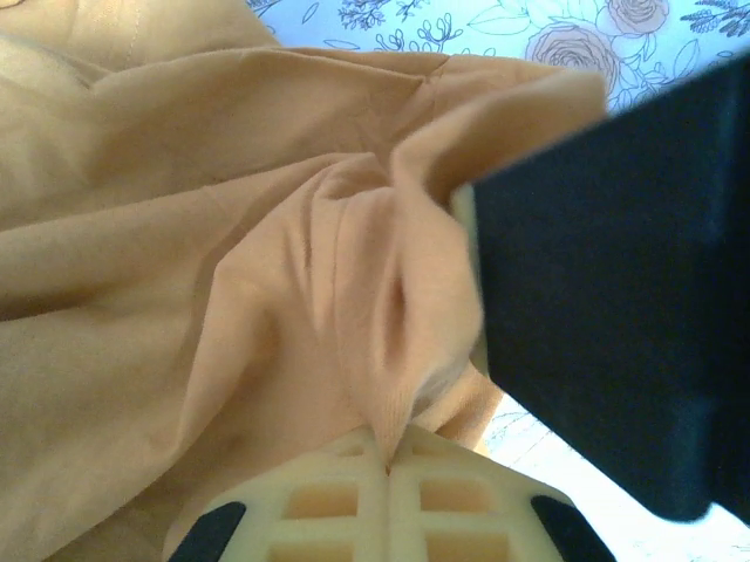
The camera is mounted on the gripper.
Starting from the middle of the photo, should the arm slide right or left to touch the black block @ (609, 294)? right
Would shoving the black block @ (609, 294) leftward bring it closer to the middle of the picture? yes
